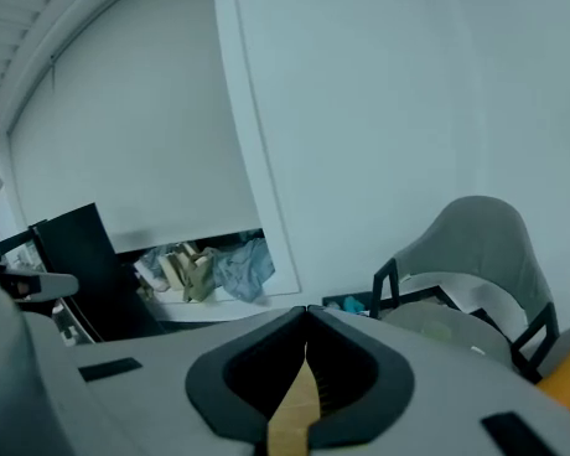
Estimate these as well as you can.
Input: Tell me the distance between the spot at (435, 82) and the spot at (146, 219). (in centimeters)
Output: 182.2
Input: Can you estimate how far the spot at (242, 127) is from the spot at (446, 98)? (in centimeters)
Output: 94.1
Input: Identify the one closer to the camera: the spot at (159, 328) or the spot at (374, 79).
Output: spot at (374, 79)
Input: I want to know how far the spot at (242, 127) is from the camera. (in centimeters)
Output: 72.0
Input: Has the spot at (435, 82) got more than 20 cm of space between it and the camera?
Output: yes
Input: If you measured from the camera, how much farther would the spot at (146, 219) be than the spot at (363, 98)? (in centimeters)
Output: 53.5
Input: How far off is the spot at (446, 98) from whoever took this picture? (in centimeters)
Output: 55.1
